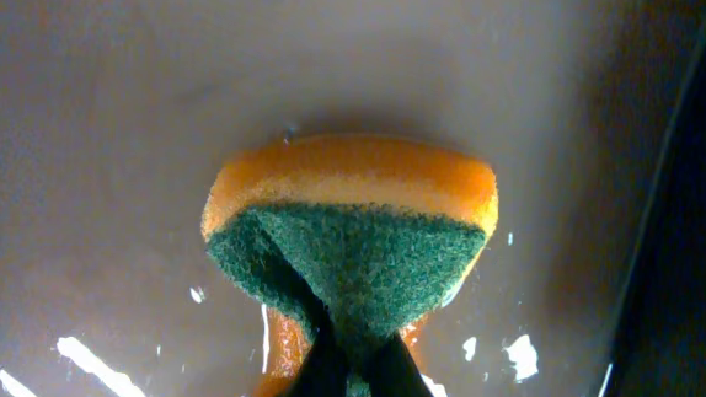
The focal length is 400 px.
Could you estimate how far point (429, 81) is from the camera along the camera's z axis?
0.086 m

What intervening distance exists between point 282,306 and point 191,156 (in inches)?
1.56

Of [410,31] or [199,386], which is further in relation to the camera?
[199,386]

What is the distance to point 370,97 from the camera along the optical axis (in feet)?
0.285

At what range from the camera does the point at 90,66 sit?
8.8 cm

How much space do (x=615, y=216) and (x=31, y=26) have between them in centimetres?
13.5

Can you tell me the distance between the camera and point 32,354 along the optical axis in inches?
4.20

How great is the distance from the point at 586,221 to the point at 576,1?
0.047 meters

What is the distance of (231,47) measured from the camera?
0.281 feet

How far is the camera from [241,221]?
0.081 meters

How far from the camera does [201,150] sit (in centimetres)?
9.1

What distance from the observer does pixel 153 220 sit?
0.096 meters

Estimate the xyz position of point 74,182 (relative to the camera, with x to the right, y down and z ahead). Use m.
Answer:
(-0.065, -0.004, 0.094)

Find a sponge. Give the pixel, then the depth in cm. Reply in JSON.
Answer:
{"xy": [351, 236], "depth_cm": 7.6}

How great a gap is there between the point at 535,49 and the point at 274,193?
0.061 m

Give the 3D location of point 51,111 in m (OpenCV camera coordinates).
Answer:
(-0.068, -0.020, 0.090)

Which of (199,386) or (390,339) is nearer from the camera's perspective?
(390,339)
